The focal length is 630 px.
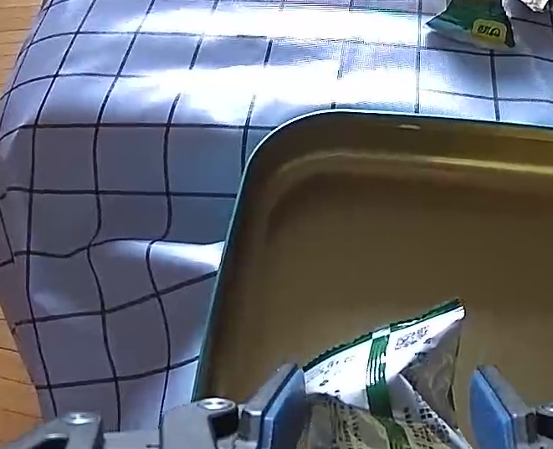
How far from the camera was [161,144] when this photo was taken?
30.7cm

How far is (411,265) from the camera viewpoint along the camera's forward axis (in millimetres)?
251

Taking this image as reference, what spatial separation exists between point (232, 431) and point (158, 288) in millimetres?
193

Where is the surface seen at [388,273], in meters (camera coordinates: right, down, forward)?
(0.045, 0.020, 0.250)

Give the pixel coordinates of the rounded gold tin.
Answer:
[545, 154]

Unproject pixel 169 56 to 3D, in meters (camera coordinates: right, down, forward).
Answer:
(-0.062, -0.093, 0.337)

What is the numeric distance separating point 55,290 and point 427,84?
220 millimetres

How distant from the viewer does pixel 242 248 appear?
0.25m

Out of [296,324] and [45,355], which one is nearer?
[296,324]

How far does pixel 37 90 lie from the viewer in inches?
13.26

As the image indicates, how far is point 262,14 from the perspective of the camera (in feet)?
1.15

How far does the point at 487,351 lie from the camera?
8.93 inches

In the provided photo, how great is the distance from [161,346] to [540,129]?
0.20 metres

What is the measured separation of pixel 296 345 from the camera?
0.23 m

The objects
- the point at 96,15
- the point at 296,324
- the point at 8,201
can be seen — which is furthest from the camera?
the point at 96,15

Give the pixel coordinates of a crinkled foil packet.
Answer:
(391,405)

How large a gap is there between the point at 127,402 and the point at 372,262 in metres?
0.14

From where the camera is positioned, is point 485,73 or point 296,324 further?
point 485,73

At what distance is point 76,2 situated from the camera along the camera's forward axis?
0.37m
